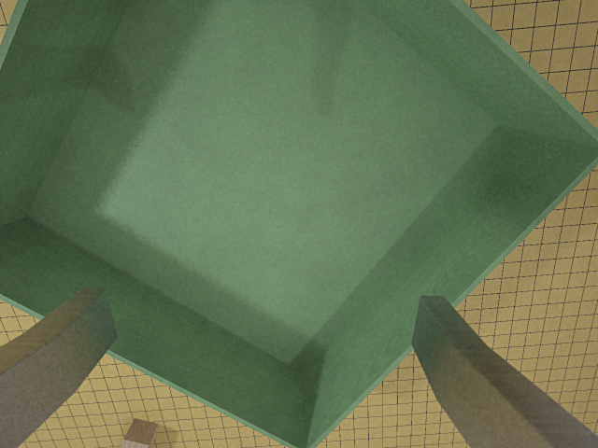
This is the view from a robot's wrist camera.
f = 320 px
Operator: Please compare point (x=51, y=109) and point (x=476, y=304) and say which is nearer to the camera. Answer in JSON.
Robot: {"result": "point (x=51, y=109)"}
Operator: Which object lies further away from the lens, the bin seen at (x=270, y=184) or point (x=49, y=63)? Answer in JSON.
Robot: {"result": "bin seen at (x=270, y=184)"}
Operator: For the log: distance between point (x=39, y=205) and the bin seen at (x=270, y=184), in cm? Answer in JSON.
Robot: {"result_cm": 16.5}
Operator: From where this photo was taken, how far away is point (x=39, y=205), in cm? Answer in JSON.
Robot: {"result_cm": 23.1}
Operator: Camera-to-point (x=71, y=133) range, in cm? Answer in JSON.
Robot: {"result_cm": 21.6}
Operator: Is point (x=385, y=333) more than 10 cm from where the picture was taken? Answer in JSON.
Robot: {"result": true}
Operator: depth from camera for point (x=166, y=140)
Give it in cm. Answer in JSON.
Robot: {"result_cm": 21.8}
